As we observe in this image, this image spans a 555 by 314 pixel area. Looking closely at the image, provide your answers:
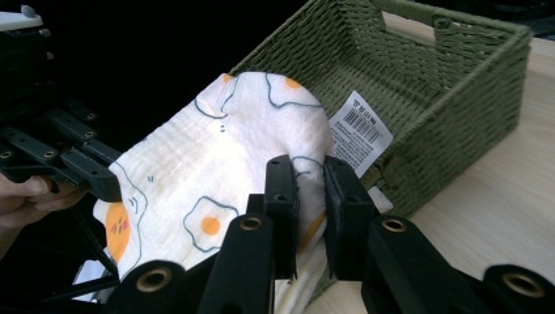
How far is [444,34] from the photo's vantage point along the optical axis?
0.921ft

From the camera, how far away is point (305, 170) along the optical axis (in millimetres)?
103

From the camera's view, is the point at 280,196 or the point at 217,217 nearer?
the point at 280,196

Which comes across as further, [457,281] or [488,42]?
[488,42]

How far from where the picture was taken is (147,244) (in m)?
0.14

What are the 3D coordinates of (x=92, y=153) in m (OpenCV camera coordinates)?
(-0.125, -0.002, 0.191)

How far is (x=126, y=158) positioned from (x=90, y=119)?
6.3cm

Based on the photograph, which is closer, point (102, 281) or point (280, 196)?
point (280, 196)

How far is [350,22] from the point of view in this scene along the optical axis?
41.7cm

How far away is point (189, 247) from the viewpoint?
0.421 feet

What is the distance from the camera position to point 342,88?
0.43 meters

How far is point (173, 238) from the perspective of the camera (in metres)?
0.14

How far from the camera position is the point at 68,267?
131.4 cm

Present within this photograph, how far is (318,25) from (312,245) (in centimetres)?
39.2

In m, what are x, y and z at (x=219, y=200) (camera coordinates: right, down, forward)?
(-0.027, 0.021, 0.136)

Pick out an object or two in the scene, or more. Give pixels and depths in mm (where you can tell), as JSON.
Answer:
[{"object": "cloth", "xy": [196, 170], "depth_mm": 160}, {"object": "barcode label", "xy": [360, 131]}, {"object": "basket", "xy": [452, 84]}]

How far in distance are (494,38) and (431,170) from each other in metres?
0.12

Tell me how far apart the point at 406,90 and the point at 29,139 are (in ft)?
1.28
